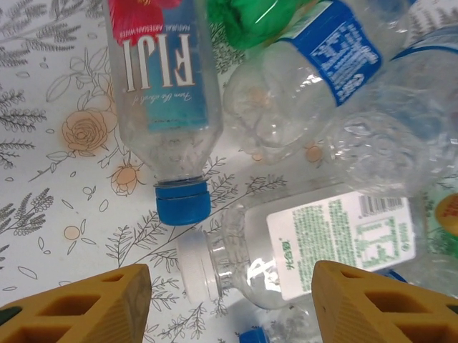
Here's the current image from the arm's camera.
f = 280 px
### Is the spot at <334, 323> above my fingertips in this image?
No

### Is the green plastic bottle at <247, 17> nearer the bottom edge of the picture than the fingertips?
No

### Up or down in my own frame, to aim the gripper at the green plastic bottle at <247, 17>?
Up

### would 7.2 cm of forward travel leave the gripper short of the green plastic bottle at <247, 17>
Yes

